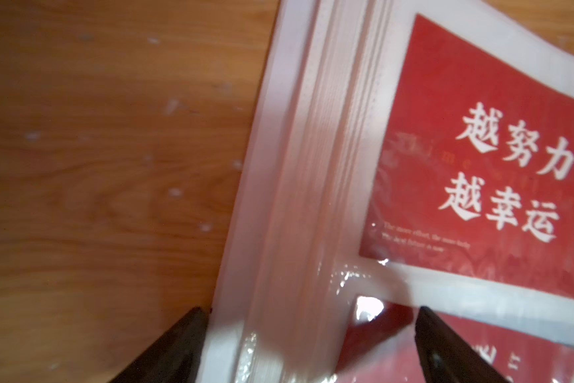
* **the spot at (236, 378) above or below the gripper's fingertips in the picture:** below
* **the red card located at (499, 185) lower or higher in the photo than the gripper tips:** higher
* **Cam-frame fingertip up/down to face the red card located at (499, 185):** up
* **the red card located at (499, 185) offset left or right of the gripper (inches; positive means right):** 3.6
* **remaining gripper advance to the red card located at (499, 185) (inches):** 1.3
